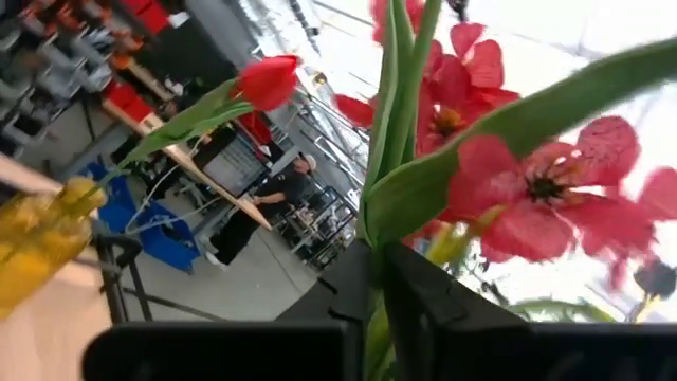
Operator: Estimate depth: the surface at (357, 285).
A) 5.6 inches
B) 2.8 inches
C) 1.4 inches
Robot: B) 2.8 inches
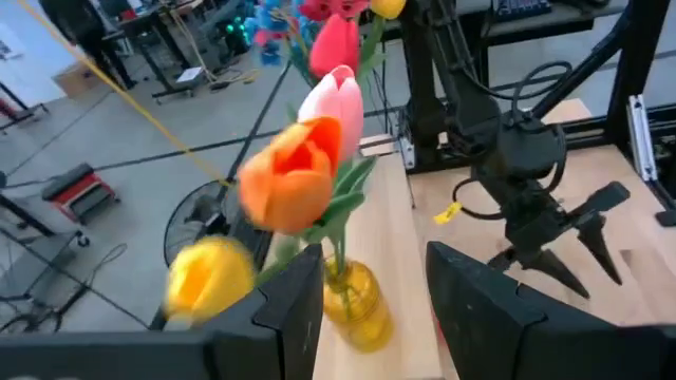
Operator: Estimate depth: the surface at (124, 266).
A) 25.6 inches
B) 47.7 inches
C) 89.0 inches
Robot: C) 89.0 inches
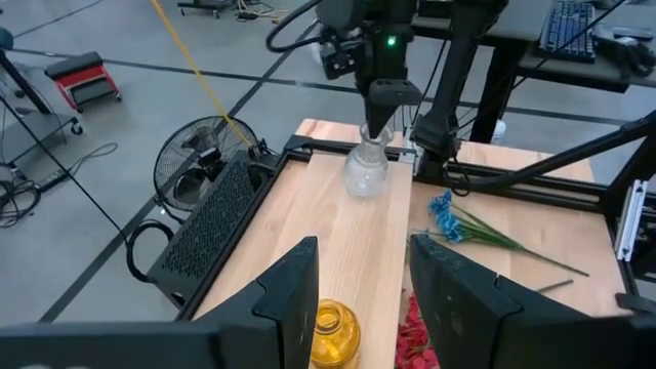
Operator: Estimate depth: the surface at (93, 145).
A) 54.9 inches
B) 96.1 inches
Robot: B) 96.1 inches
